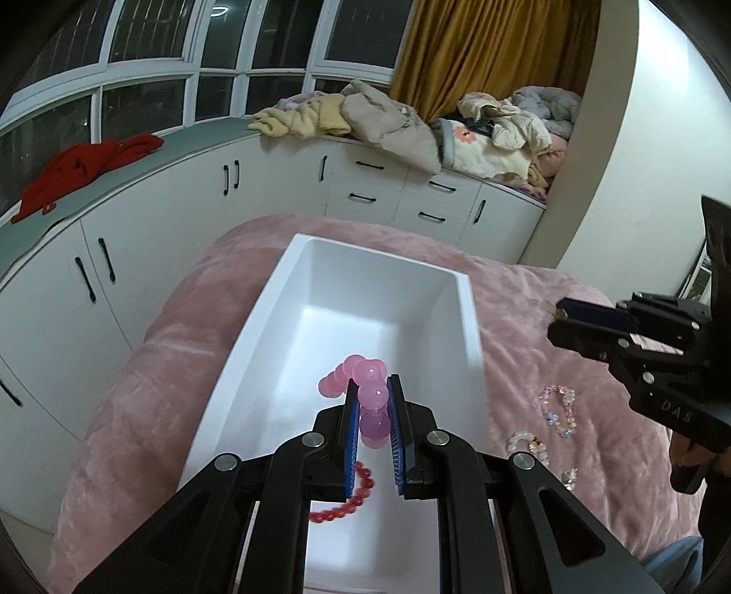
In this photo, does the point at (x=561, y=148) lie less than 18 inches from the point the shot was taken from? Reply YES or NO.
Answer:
NO
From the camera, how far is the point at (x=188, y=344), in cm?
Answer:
27.0 centimeters
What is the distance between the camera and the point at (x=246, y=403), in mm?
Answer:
177 millimeters
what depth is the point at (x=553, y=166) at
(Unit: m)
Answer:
1.038 meters
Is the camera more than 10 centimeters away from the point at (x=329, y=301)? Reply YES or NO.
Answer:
YES
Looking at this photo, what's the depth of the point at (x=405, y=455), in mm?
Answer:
74 millimeters
